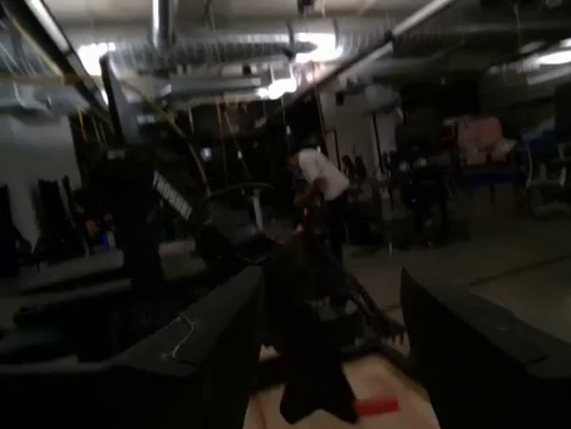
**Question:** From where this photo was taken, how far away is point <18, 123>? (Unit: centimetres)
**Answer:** Roughly 501.4 cm

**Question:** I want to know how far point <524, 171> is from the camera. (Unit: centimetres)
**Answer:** Roughly 466.2 cm

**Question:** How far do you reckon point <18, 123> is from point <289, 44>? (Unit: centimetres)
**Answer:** Roughly 351.1 cm

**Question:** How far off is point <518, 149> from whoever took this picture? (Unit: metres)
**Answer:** Roughly 4.725 m

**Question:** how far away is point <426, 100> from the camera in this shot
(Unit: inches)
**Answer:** Roughly 209.3 in

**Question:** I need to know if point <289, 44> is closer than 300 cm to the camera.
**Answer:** No

